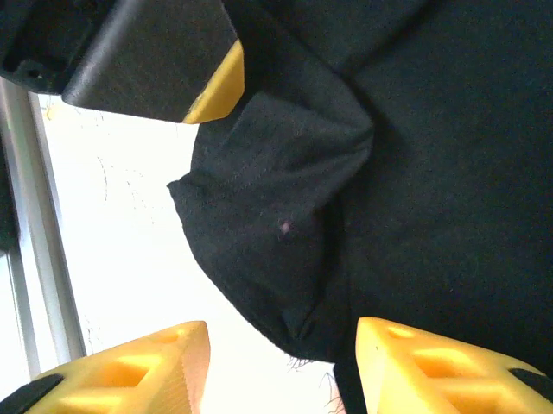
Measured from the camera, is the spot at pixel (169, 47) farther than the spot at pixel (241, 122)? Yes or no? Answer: No.
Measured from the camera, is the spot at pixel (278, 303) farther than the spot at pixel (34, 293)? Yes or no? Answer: No.
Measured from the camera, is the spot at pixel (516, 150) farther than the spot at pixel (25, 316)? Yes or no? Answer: No.
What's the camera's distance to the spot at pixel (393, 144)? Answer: Depth: 15.6 centimeters.
